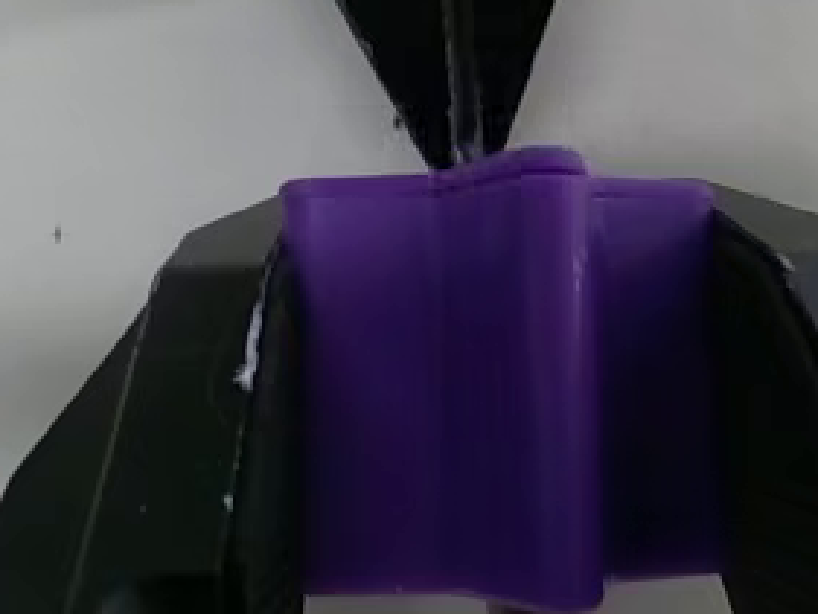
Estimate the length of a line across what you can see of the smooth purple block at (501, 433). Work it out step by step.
Actual span ≈ 2.9 cm
Edge pixels: (496, 159), (505, 601)
Apparent span = √((505 - 496)² + (601 - 159)²) = 442 px
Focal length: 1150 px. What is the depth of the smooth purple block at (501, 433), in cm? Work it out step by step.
Depth = focal length · actual span / apparent span = 1150 · 2.9 / 442 = 7.5 cm
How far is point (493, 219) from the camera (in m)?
0.077
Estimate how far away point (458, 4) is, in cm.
8.6
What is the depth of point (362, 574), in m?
0.078
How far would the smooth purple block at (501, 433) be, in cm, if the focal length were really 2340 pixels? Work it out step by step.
Depth = focal length · actual span / apparent span = 2340 · 2.9 / 442 = 15.4 cm
